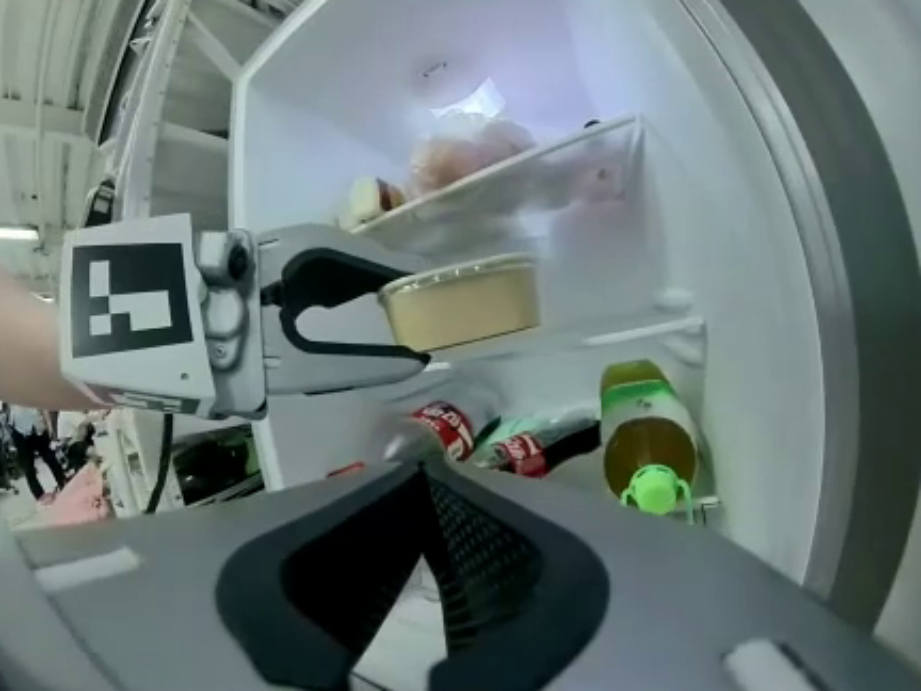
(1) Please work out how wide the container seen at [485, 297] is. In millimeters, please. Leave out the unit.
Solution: 46
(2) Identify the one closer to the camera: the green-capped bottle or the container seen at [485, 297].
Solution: container
